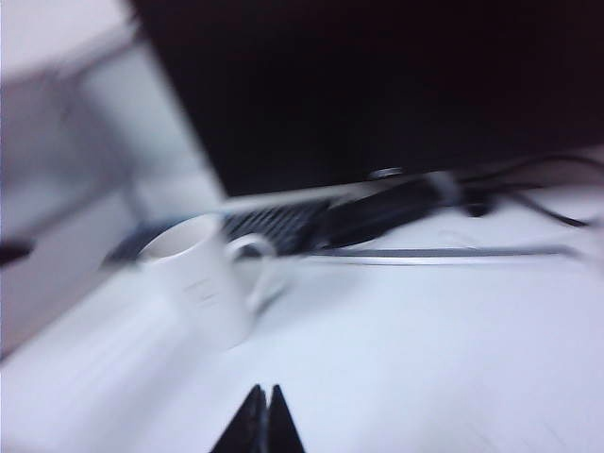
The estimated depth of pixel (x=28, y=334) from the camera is 78.9 centimeters.
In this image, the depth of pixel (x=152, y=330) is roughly 53.5 centimeters.
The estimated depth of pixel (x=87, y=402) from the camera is 45.0 centimeters.
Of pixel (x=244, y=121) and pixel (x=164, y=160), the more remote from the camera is pixel (x=164, y=160).
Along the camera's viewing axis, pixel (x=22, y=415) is 46.8 centimeters out.
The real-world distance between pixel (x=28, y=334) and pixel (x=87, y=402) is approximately 44.1 centimeters.
